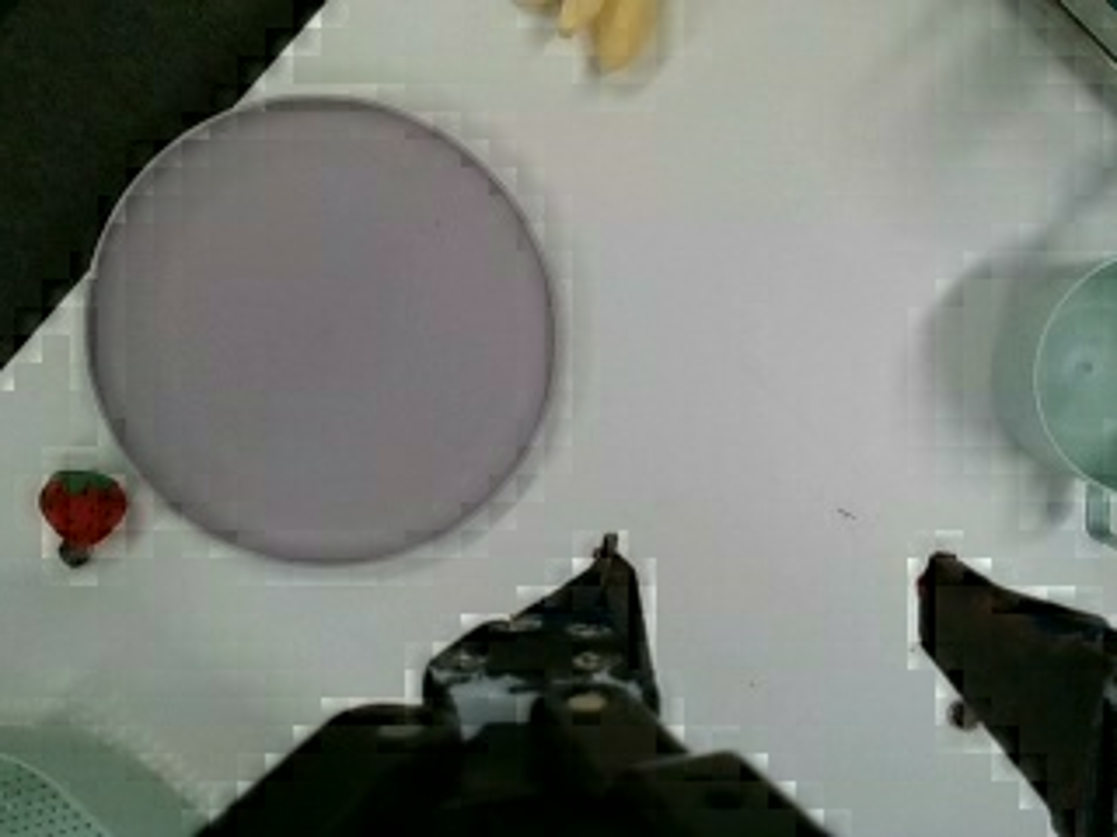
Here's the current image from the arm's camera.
The distance from the camera to the lilac plate comes out to 51.3 centimeters.
The true width of the lilac plate is 21.9 centimeters.
The camera sees the strawberry at a depth of 51.9 centimeters.
The direct distance between the strawberry at pixel [82, 510] and the lilac plate at pixel [322, 326] works out to 14.6 centimeters.
